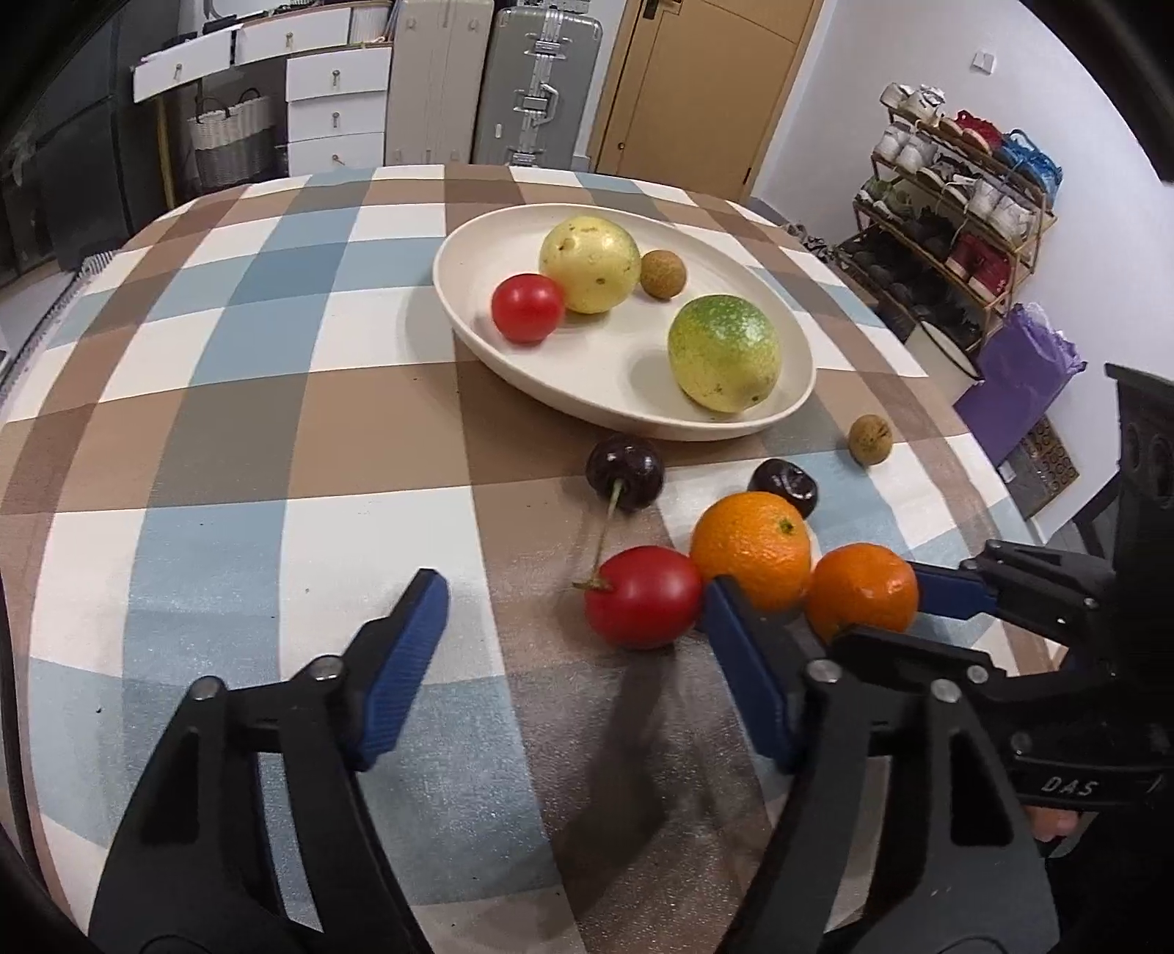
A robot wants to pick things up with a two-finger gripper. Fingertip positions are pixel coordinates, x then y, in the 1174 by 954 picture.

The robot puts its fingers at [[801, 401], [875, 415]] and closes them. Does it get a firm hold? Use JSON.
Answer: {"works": false, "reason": "misses"}

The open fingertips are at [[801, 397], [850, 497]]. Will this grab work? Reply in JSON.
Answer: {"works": false, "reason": "misses"}

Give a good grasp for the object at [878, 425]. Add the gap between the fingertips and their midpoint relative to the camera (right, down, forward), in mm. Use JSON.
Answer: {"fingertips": [[839, 405], [886, 499]], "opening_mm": 64, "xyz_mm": [153, -6, 204]}

